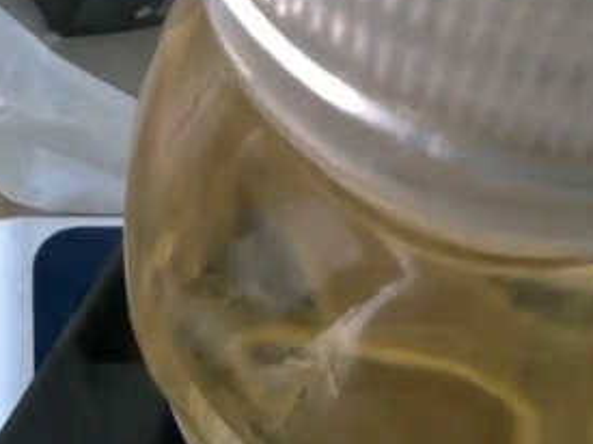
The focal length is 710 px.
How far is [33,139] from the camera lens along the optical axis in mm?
187

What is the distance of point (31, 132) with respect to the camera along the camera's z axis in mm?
185

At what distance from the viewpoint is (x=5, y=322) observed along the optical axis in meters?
0.166

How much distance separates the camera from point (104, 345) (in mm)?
83

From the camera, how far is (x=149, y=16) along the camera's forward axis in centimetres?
28.3

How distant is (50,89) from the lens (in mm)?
179

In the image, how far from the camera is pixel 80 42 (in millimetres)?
276

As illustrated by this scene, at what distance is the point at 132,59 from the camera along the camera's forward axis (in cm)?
28.2

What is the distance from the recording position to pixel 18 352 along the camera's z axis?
0.165 meters
